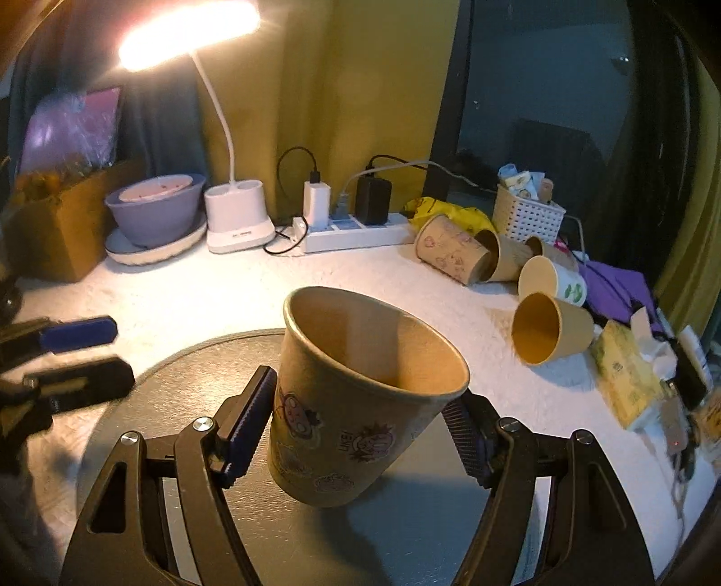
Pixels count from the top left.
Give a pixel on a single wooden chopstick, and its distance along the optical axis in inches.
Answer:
No single wooden chopstick visible.
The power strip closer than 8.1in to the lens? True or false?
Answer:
False.
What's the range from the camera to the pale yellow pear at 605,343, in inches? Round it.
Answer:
No pale yellow pear in this image.
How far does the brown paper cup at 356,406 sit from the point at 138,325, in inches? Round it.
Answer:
11
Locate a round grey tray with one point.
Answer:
189,374
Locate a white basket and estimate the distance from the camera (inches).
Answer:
527,216, 14in
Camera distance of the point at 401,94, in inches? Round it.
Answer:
12
